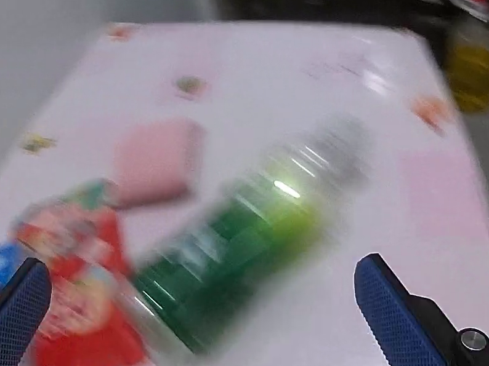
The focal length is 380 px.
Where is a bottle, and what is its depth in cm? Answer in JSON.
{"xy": [188, 293], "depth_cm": 21.0}
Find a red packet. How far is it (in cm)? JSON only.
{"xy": [86, 338], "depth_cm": 26.4}
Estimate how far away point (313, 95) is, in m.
0.407
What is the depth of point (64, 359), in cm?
25.5
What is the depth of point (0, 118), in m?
0.523
